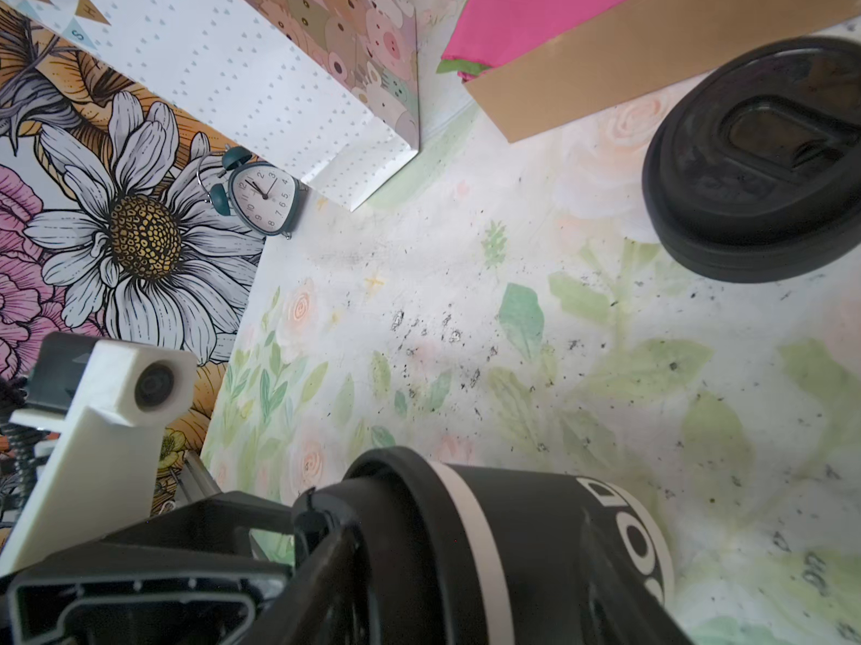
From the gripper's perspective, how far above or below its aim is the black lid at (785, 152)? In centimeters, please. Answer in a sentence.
In gripper coordinates, the vertical delta from the gripper's pointing axis to the black lid at (785, 152) is 8.3 centimetres up.
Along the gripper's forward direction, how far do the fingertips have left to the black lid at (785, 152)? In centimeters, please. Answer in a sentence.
Depth-wise, along the approach, the black lid at (785, 152) lies in front of the fingers by 9.1 centimetres.
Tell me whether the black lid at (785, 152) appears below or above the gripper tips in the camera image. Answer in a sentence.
In the camera image, the black lid at (785, 152) is above the gripper tips.
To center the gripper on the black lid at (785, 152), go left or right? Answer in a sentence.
To reach the black lid at (785, 152), the hand has to go right.
